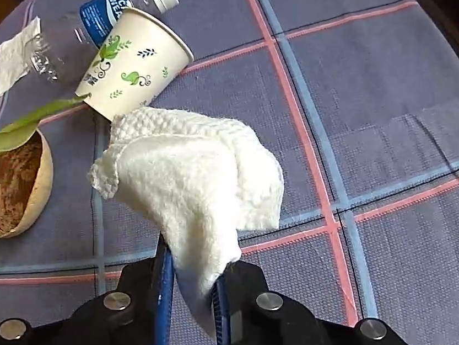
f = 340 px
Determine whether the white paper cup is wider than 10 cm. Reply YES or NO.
NO.
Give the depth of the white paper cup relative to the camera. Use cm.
Approximately 24.7 cm.
